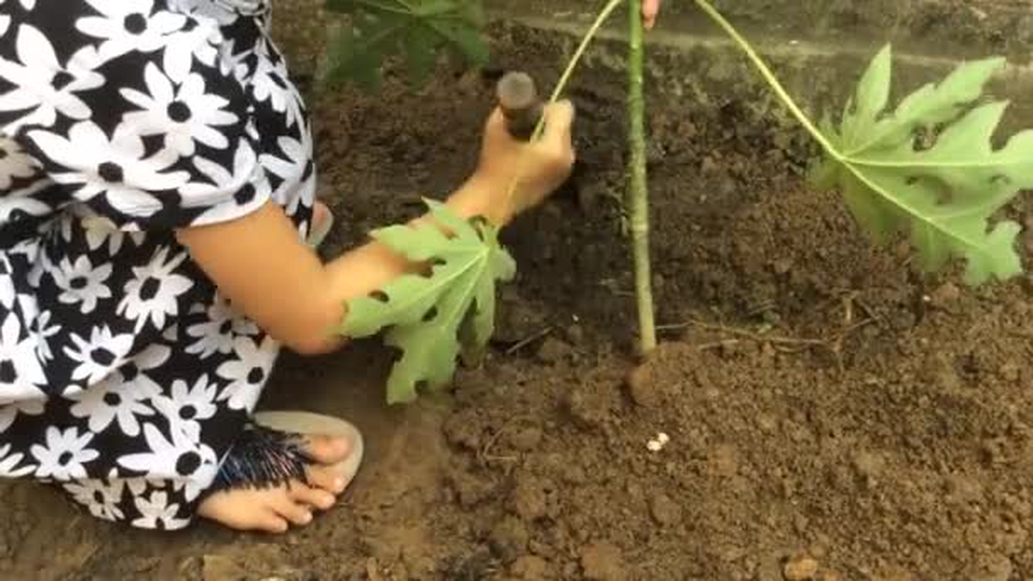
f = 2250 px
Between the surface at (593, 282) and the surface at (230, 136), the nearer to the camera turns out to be the surface at (230, 136).
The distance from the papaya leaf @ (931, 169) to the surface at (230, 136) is 0.42 meters.
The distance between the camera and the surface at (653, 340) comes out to 1.56 meters.
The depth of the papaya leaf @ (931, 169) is 1.37 meters.
